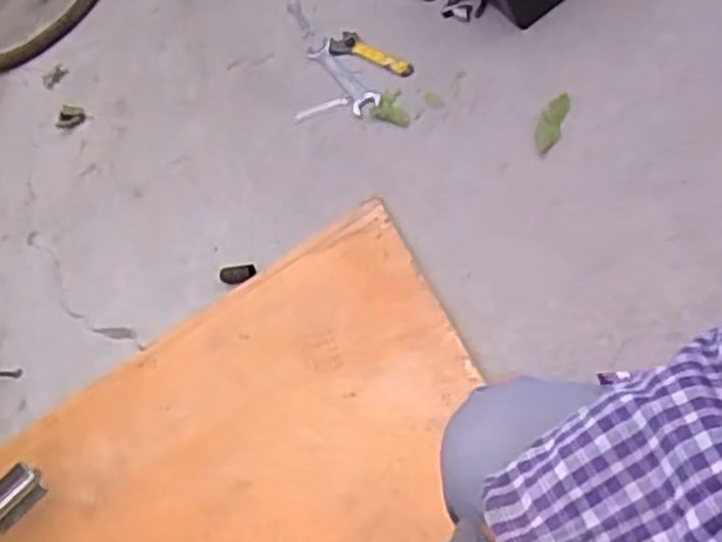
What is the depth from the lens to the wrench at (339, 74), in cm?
162.0
